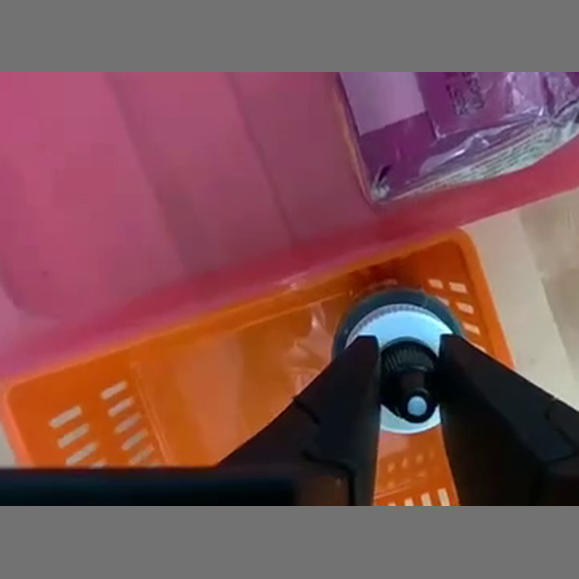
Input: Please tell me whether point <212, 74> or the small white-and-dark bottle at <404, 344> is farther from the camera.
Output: point <212, 74>
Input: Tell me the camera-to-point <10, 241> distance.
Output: 8.9 inches
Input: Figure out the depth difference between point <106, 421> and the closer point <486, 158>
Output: 5.1 inches
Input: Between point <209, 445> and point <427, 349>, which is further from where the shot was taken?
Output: point <209, 445>
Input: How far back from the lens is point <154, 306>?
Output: 8.7 inches
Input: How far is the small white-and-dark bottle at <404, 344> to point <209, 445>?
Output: 5.7 inches
